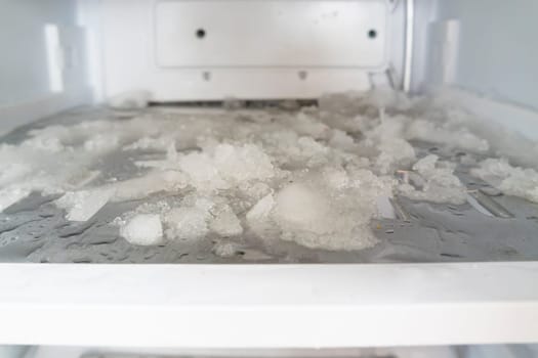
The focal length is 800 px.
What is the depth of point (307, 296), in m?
0.484
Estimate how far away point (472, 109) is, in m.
0.915
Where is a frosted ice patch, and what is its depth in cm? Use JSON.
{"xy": [435, 182], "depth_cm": 66.7}
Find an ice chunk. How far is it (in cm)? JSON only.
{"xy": [446, 135], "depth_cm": 82.4}
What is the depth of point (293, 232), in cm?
56.2
